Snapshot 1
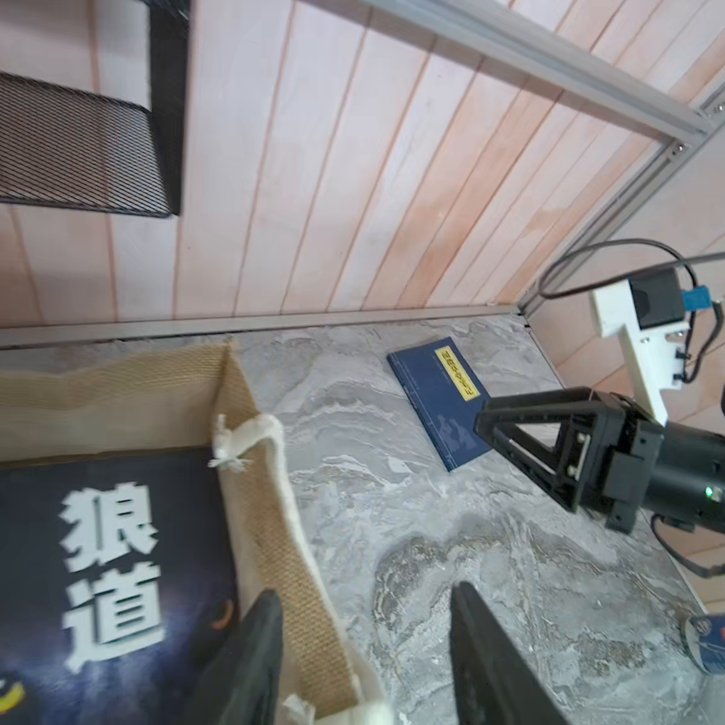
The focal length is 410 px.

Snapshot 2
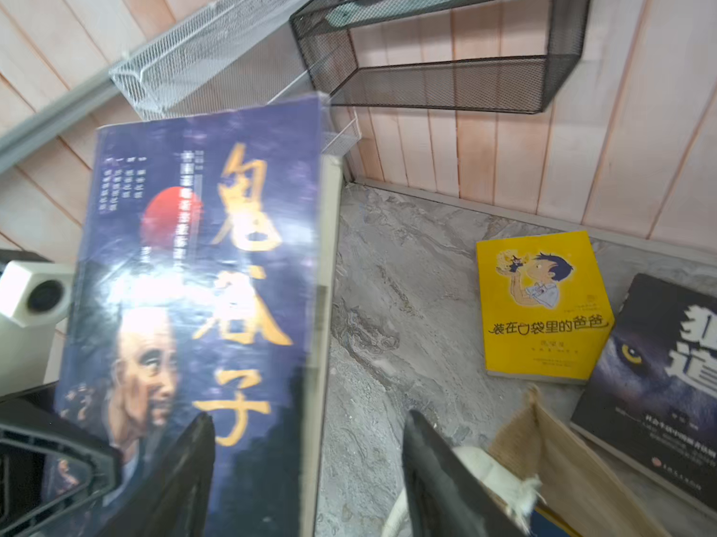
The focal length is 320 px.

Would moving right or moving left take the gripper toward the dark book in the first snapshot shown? Left
